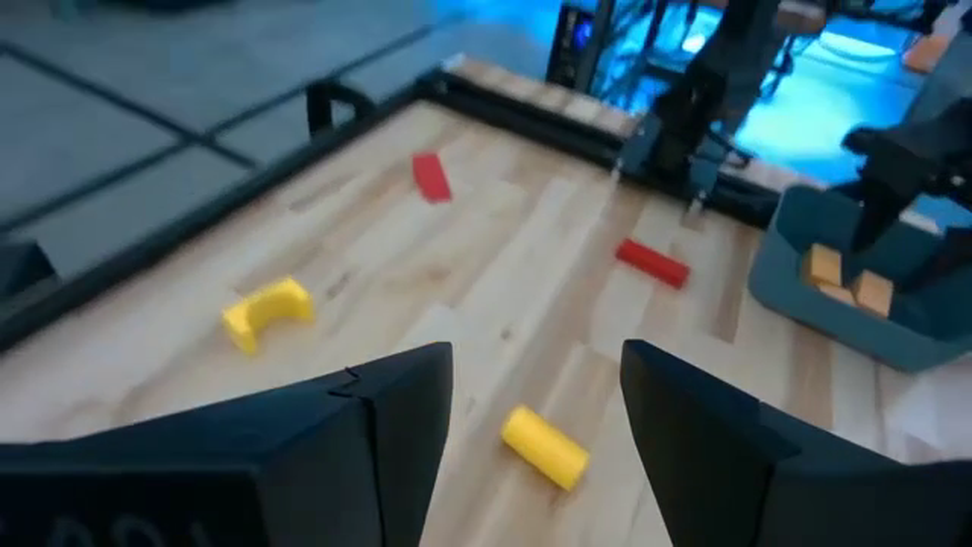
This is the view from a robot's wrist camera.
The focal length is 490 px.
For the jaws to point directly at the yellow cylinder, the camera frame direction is down.
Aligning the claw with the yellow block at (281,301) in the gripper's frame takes 18.4 cm to the left and 10.1 cm down.
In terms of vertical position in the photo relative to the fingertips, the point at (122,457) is further down.
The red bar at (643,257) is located 44.4 cm from the end effector's fingertips.
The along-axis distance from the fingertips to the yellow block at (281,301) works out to 27.7 cm.
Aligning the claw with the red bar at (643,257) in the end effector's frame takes 15.1 cm to the right and 10.3 cm down.
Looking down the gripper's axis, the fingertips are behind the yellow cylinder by 18.4 cm.
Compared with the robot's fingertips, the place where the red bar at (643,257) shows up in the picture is higher.
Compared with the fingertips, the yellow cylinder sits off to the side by 2.6 cm to the right.
